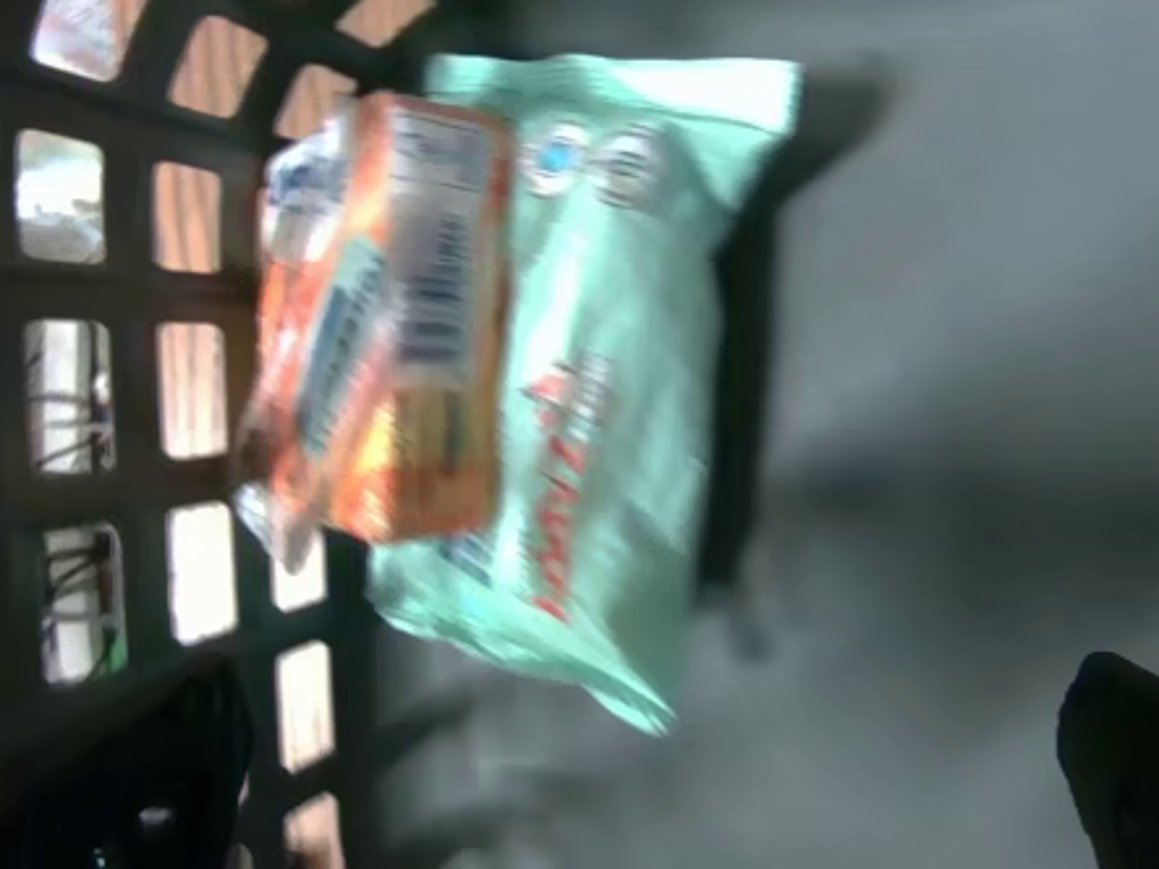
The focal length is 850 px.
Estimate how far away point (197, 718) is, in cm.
8.5
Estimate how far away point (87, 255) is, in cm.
14.0
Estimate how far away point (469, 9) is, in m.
0.171
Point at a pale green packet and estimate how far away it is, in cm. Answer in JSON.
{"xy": [555, 592], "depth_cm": 14.7}
